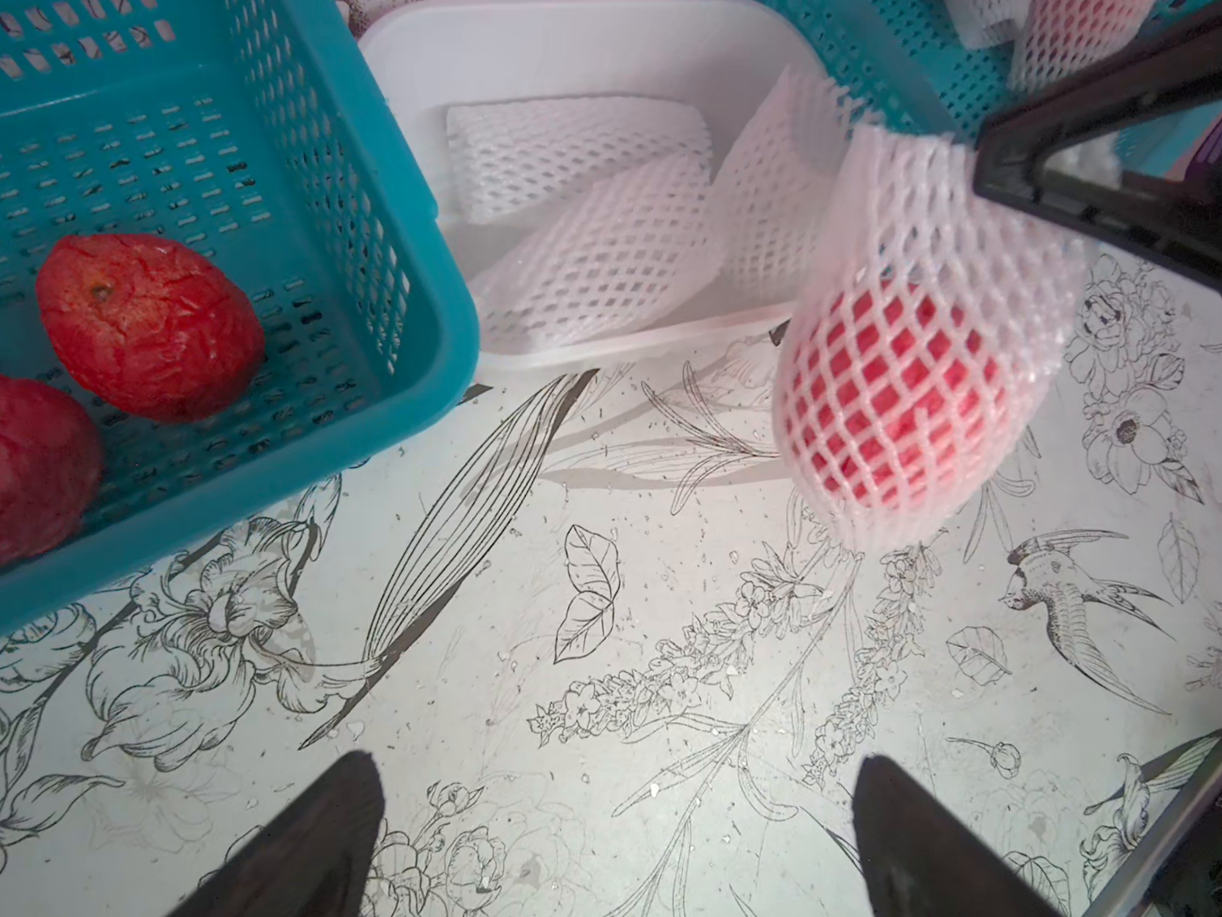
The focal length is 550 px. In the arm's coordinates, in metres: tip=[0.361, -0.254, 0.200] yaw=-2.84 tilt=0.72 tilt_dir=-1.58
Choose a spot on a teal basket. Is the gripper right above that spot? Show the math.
Teal basket: pixel (195, 123)
Spot straight below the gripper: (525, 666)
Gap right in the picture ~ -0.169 m
Gap up in the picture ~ 0.248 m
Picture right, in the arm's axes = (cos(yaw), sin(yaw)) = (cos(-2.84), sin(-2.84)) = (-0.955, -0.297)
Picture up, in the arm's axes = (-sin(yaw), cos(yaw)) = (0.297, -0.955)
Move = gap right * picture right + gap up * picture up = -0.169 * (-0.955, -0.297) + 0.248 * (0.297, -0.955) = (0.235, -0.187) m
Goal = tip + move = (0.361, -0.254) + (0.235, -0.187) = (0.596, -0.441) m
Length of the move = sqrt(0.235**2 + (-0.187)**2) = 0.300 m
Lined up (within 0.02 m)? 0.300 >= 0.02, so no
